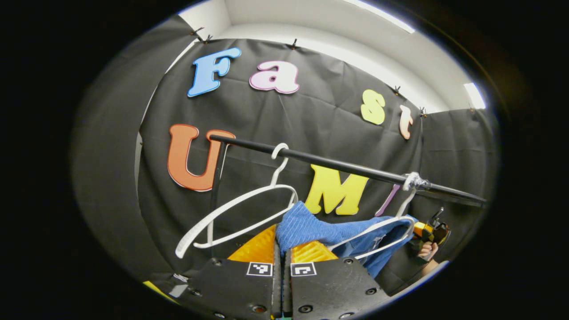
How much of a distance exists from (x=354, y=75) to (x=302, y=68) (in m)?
0.288

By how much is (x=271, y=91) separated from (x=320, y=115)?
23.0 centimetres

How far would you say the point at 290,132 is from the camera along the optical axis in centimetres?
52.9

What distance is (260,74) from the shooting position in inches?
18.97

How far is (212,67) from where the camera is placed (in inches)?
16.81

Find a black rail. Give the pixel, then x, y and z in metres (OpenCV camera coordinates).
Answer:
[346, 166], at (0.091, 0.007, 0.192)

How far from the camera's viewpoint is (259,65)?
0.475 metres

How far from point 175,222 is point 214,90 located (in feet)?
2.352

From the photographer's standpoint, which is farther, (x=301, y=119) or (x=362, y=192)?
(x=362, y=192)

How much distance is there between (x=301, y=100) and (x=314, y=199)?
466mm

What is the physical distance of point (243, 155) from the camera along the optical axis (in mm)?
508

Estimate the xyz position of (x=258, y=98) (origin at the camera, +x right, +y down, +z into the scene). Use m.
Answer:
(-0.102, -0.288, 0.497)

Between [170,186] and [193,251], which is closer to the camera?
[170,186]

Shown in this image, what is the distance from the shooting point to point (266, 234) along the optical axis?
4.41 inches

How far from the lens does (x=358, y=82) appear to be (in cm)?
54.8

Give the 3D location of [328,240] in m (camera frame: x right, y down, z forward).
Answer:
(0.043, 0.086, 0.114)

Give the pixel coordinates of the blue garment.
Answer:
(311, 229)

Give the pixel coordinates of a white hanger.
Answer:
(378, 233)

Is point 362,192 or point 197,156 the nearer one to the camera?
point 197,156

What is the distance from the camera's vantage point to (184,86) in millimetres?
419
